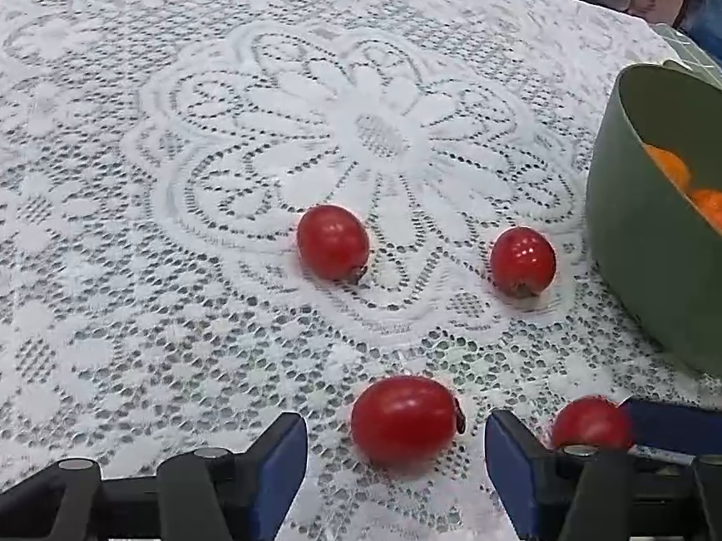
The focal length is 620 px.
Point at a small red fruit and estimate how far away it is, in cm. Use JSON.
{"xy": [520, 258], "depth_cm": 26.3}
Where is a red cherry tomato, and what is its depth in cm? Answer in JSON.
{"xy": [331, 235], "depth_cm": 23.7}
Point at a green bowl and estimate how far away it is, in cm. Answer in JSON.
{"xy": [682, 280], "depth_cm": 23.9}
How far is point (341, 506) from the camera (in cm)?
19.0
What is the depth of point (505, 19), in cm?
50.6
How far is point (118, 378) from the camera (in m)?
0.193
